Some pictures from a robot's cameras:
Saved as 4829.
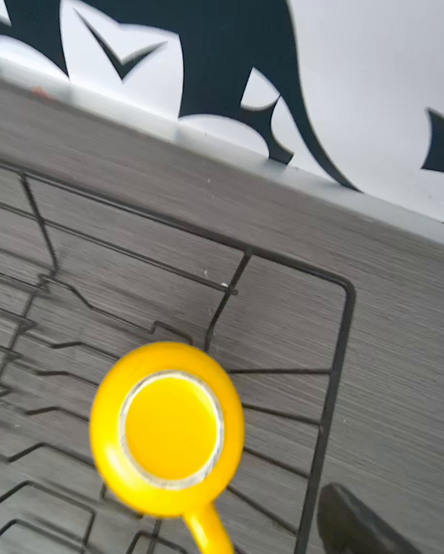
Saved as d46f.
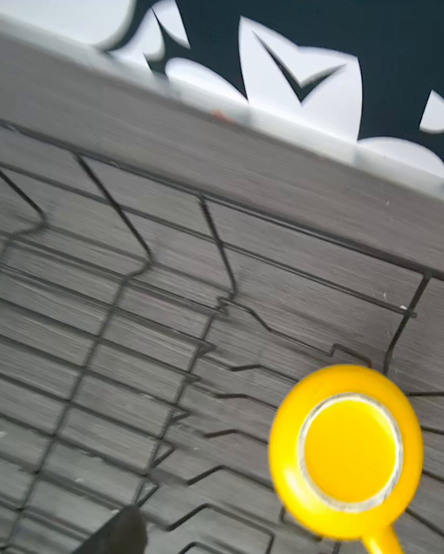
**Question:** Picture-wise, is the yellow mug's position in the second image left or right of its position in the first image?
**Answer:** right

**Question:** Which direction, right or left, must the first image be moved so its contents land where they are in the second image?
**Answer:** right

